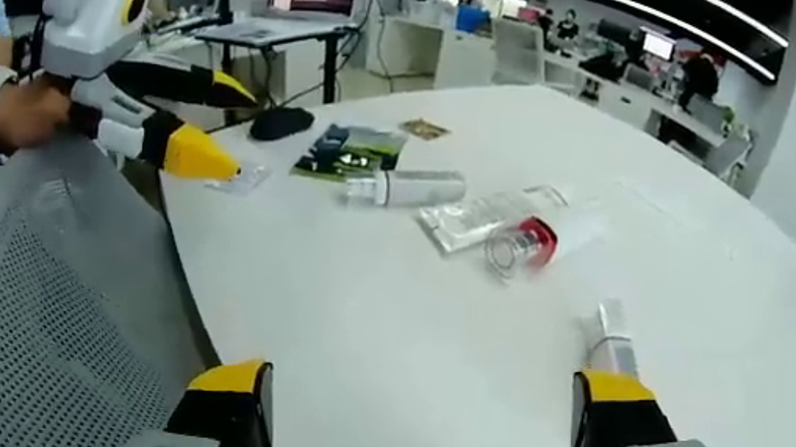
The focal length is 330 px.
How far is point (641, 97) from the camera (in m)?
1.852
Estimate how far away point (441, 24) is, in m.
2.750
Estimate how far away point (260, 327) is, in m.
0.200
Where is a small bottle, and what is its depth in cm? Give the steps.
Location: (387, 188)
Edges: (346, 188), (465, 188)
Size in pixels = 465 - 346 = 119 px
Physical size: about 12.3 cm
Depth = focal length * physical size / size in pixels = 330 * 12.3 / 119 = 34.1 cm
